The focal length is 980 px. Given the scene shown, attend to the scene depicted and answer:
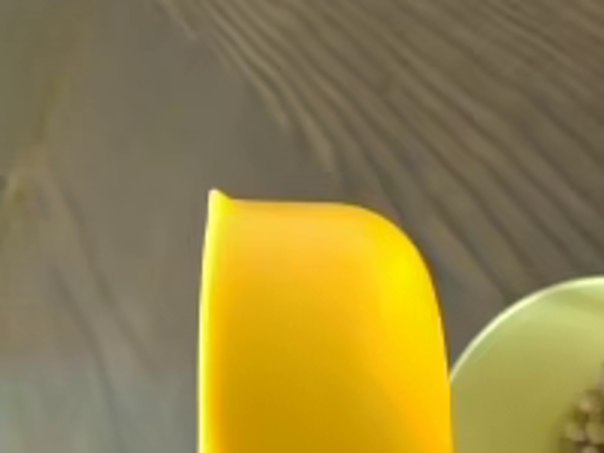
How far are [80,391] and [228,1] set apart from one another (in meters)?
0.308

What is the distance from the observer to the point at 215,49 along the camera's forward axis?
25.31 inches

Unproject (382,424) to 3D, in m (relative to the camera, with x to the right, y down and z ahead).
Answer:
(0.009, 0.023, 0.114)

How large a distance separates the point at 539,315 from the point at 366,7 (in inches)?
11.16

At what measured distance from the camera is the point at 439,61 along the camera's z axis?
44.2cm

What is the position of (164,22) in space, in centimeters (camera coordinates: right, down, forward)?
(-10.4, -15.2, 72.6)

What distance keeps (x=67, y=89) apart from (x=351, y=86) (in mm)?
479

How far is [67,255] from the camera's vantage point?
812 millimetres

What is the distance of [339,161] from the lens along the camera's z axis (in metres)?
0.494

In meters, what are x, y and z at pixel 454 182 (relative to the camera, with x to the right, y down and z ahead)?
(0.061, -0.018, 0.418)

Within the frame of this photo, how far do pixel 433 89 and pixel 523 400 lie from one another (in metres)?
0.204

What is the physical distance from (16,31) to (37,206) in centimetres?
16.9

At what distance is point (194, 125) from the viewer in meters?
0.648

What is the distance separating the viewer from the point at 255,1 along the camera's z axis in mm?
609

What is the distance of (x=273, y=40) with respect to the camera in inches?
22.66

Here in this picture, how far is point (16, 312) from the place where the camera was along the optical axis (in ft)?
2.980

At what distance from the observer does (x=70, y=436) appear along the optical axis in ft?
2.378
